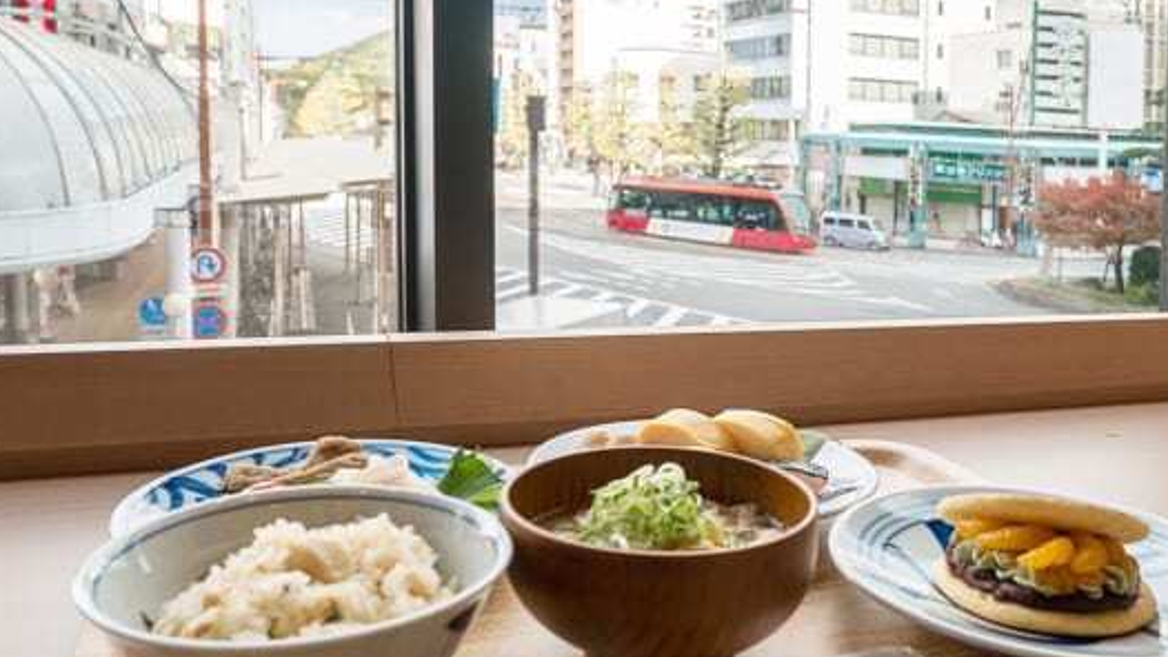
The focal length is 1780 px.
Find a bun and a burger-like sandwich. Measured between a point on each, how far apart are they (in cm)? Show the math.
Bun: at (1044, 513), depth ≈ 65.0 cm
Burger-like sandwich: at (1044, 564), depth ≈ 63.9 cm
Difference in the image plane ≈ 1.8 cm
Depth difference = 65.0 - 63.9 = 1.1 cm
Straight-line distance = sqrt(difference in the image plane^2 + depth difference^2) = sqrt(1.8^2 + 1.1^2) = 2.1 cm
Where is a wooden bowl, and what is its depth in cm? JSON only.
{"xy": [651, 584], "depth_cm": 57.8}
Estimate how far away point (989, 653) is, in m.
0.631
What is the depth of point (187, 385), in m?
0.988
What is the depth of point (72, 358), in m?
0.969
